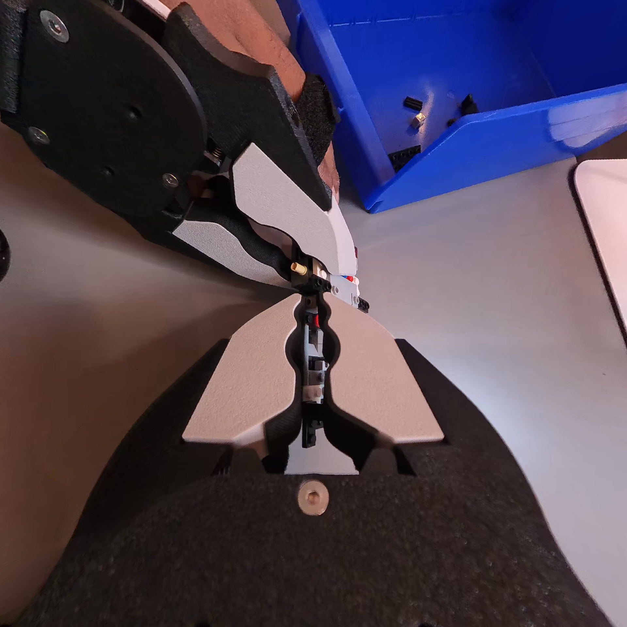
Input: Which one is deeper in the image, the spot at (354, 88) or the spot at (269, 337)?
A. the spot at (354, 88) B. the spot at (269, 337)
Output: A
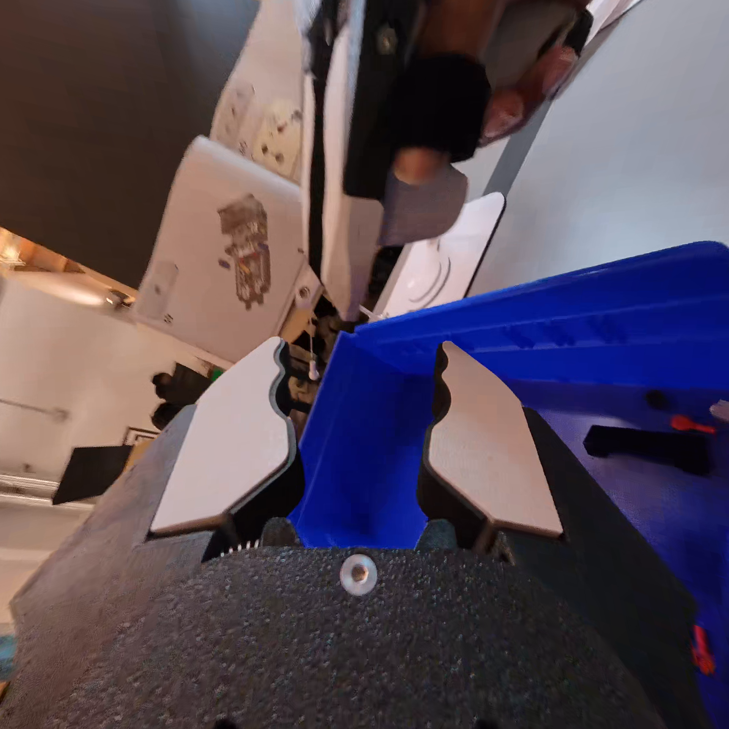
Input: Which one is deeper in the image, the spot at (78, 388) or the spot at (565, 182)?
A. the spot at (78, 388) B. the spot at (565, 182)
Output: A
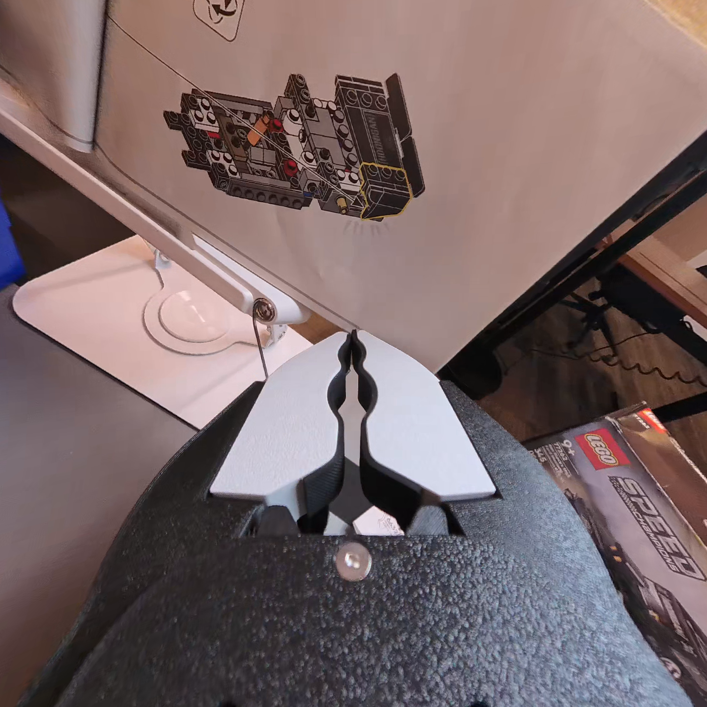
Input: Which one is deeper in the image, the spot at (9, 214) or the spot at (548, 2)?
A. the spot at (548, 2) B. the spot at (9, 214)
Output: B
